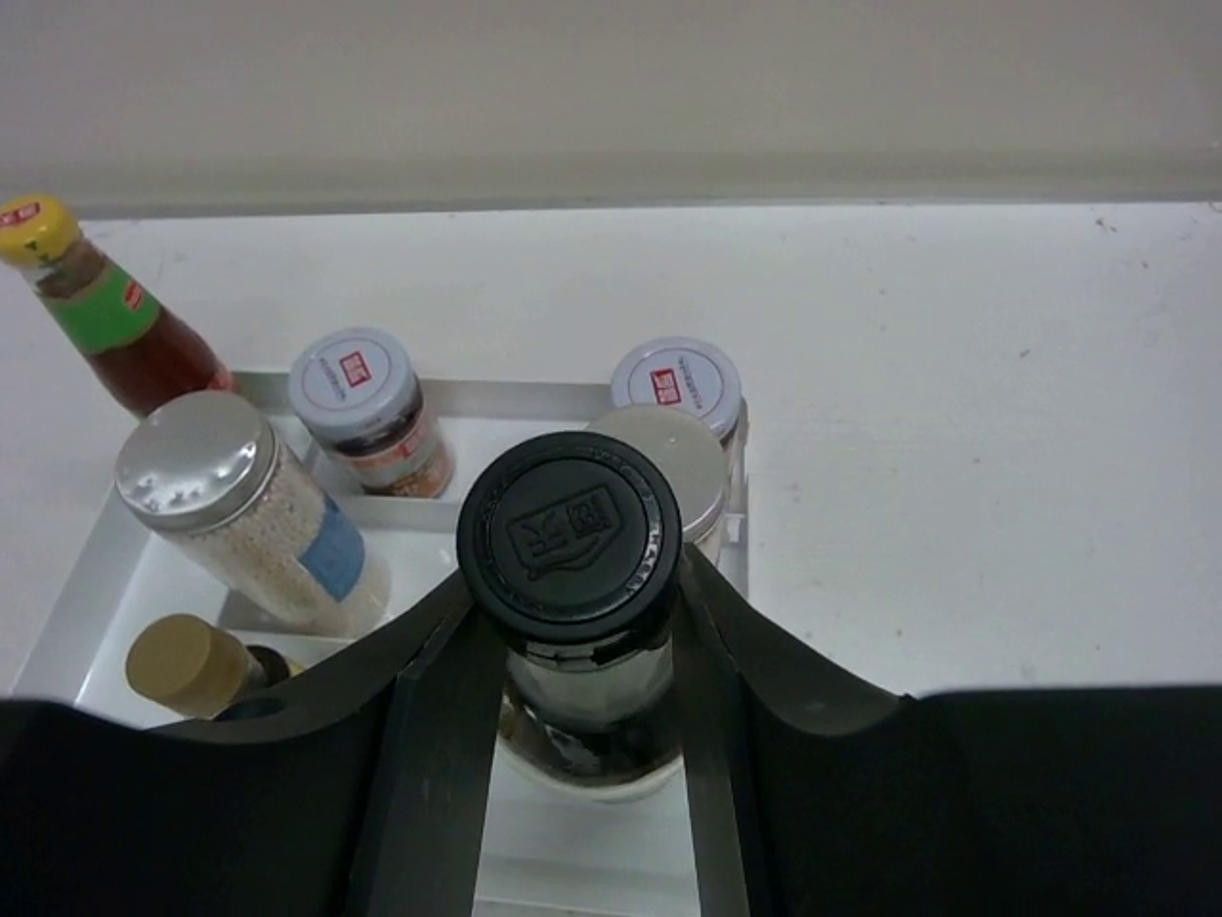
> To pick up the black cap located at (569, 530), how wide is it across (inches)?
1.2
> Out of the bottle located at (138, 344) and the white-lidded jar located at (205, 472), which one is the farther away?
bottle
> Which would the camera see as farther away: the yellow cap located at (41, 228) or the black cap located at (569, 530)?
yellow cap
